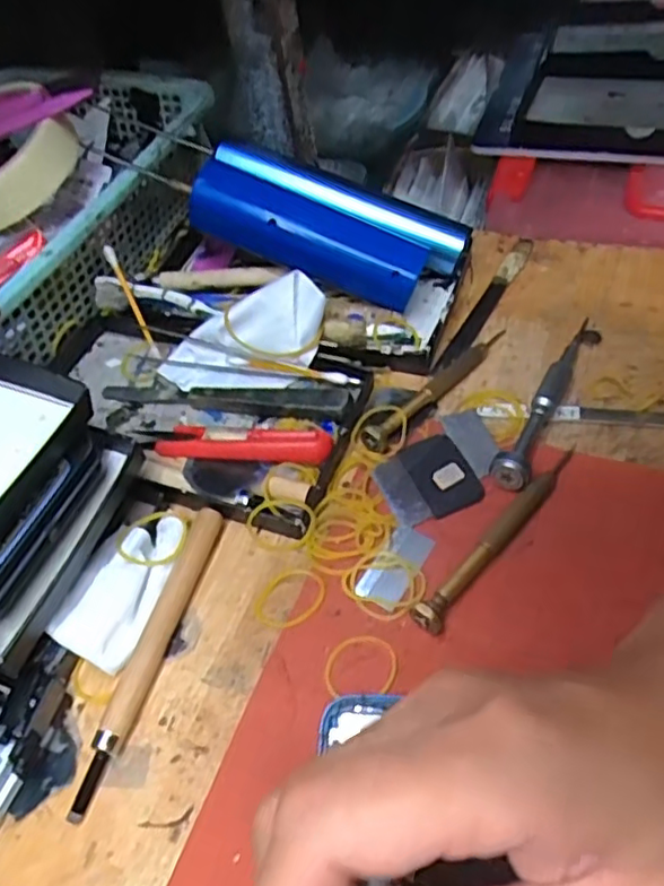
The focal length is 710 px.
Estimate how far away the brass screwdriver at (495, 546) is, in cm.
29.6
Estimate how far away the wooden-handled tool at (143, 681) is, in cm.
28.6
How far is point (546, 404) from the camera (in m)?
0.332
